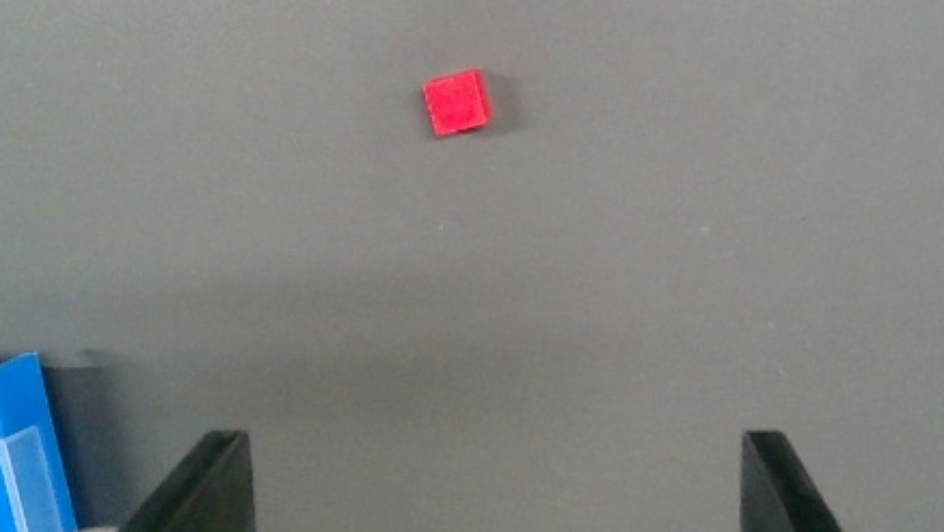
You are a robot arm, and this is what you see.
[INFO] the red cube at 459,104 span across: 4.3 cm
